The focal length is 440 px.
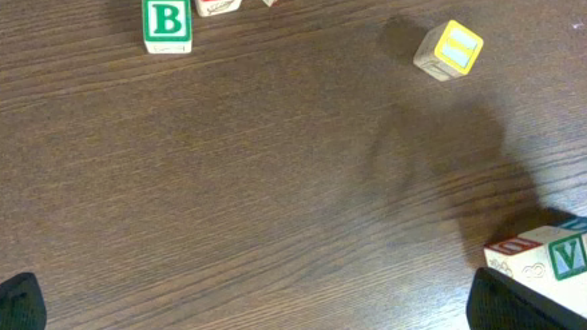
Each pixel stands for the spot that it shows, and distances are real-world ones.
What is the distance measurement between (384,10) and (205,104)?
155mm

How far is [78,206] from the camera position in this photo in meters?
0.28

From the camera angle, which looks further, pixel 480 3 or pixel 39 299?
pixel 480 3

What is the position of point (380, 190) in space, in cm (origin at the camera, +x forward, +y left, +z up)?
(33.4, -6.4, -1.9)

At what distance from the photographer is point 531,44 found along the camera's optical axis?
36.2 centimetres

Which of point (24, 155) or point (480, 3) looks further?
point (480, 3)

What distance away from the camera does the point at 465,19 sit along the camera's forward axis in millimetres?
348

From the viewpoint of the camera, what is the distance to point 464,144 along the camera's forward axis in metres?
0.35

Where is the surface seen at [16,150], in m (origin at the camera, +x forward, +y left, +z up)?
(0.273, 0.184, 0.010)

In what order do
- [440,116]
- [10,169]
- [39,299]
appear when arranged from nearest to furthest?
[39,299]
[10,169]
[440,116]

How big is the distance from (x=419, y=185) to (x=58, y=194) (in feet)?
0.85

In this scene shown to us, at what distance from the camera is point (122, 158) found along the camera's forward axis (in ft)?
0.95

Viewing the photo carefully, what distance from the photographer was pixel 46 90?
0.908ft

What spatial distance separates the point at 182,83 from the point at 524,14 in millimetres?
281

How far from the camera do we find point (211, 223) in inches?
12.00

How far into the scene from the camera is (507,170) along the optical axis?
359 mm

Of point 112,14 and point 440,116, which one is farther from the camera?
point 440,116

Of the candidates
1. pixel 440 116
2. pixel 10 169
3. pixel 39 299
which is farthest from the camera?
pixel 440 116

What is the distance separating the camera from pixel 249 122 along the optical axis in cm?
30.9

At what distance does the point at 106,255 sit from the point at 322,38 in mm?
218

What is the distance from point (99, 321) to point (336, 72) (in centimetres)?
24.1

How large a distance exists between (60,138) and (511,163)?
0.34 m

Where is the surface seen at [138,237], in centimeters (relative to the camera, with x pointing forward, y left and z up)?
(29.3, 10.7, -4.9)
